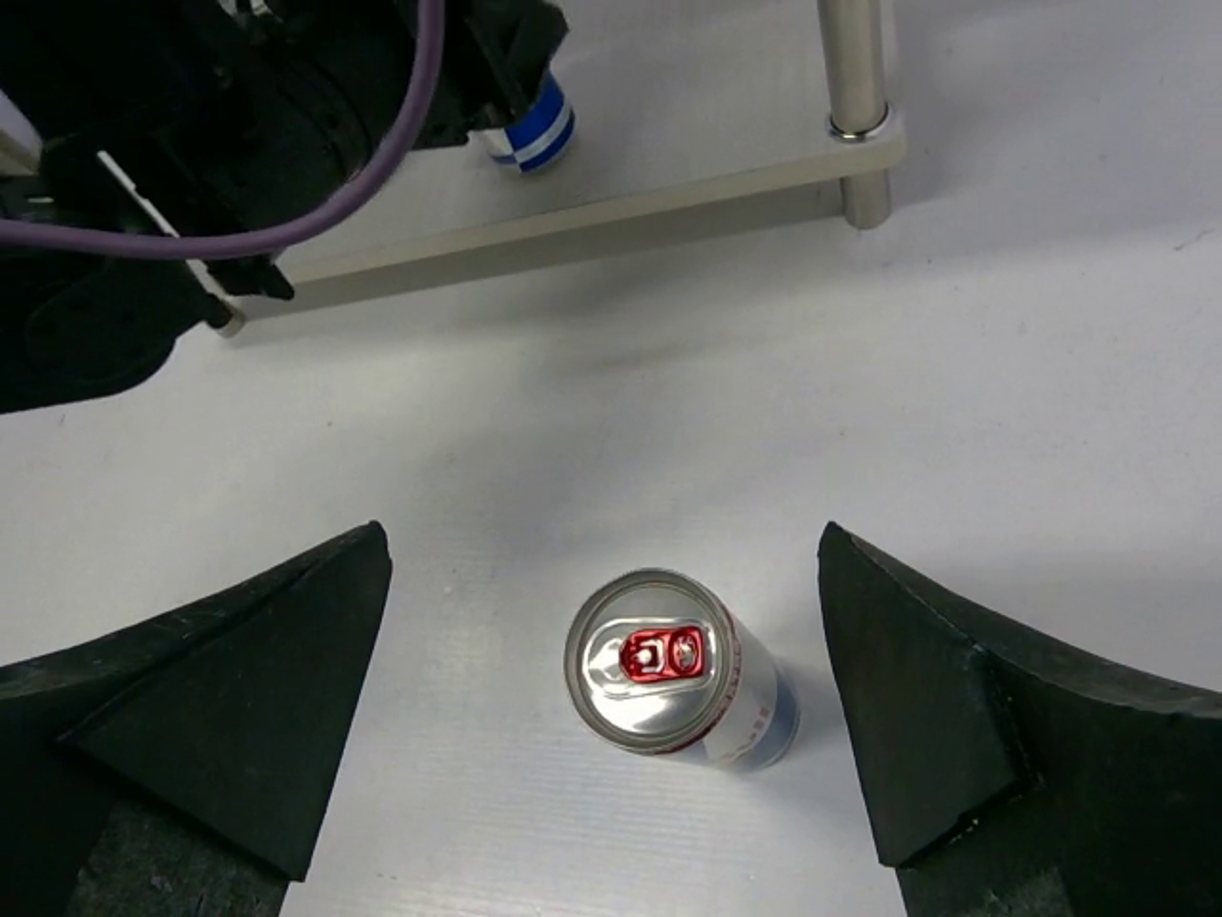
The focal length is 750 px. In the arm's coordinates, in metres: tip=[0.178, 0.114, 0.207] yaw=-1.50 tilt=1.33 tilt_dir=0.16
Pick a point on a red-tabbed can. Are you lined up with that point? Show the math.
Red-tabbed can: at (669, 677)
Where the gripper would land if lowered straight down: (702, 626)
Gap right in the picture ≈ -0.010 m
Gap up in the picture ≈ -0.013 m
Picture right, in the arm's axes = (cos(yaw), sin(yaw)) = (cos(-1.50), sin(-1.50)) = (0.071, -0.997)
Picture up, in the arm's axes = (-sin(yaw), cos(yaw)) = (0.997, 0.071)
Move = gap right × picture right + gap up × picture up = -0.010 × (0.071, -0.997) + (-0.013) × (0.997, 0.071) = (-0.014, 0.009) m
Target = tip + move = (0.178, 0.114) + (-0.014, 0.009) = (0.164, 0.123) m
Distance to move = √((-0.014)² + 0.009²) = 0.017 m
Lined up (within 0.02 m)? 0.017 < 0.02, so yes
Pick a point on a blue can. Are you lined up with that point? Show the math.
Blue can: at (527, 144)
Where the gripper would land if lowered straight down: (702, 626)
Gap right in the picture ≈ -0.100 m
Gap up in the picture ≈ 0.274 m
Picture right, in the arm's axes = (cos(yaw), sin(yaw)) = (cos(-1.50), sin(-1.50)) = (0.071, -0.997)
Picture up, in the arm's axes = (-sin(yaw), cos(yaw)) = (0.997, 0.071)
Move = gap right × picture right + gap up × picture up = -0.100 × (0.071, -0.997) + 0.274 × (0.997, 0.071) = (0.266, 0.119) m
Target = tip + move = (0.178, 0.114) + (0.266, 0.119) = (0.444, 0.233) m
Distance to move = √(0.266² + 0.119²) = 0.291 m
Lined up (within 0.02 m)? 0.291 ≥ 0.02, so no
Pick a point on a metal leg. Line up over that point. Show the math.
Metal leg: at (846, 81)
Where the gripper would land if lowered straight down: (702, 626)
Gap right in the picture ≈ 0.063 m
Gap up in the picture ≈ 0.240 m
Picture right, in the arm's axes = (cos(yaw), sin(yaw)) = (cos(-1.50), sin(-1.50)) = (0.071, -0.997)
Picture up, in the arm's axes = (-sin(yaw), cos(yaw)) = (0.997, 0.071)
Move = gap right × picture right + gap up × picture up = 0.063 × (0.071, -0.997) + 0.240 × (0.997, 0.071) = (0.244, -0.046) m
Target = tip + move = (0.178, 0.114) + (0.244, -0.046) = (0.422, 0.068) m
Distance to move = √(0.244² + (-0.046)²) = 0.248 m
Lined up before moving (within 0.02 m)? 0.248 ≥ 0.02, so no
